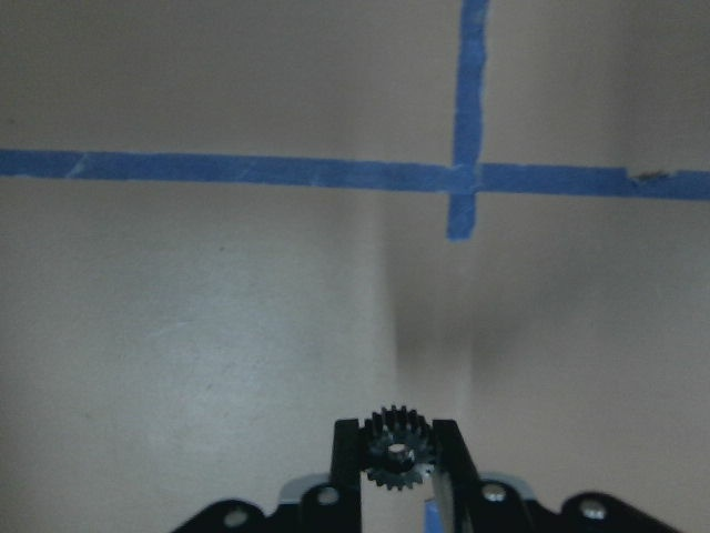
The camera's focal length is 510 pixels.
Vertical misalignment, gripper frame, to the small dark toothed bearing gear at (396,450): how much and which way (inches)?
Up: 0.2 inches.
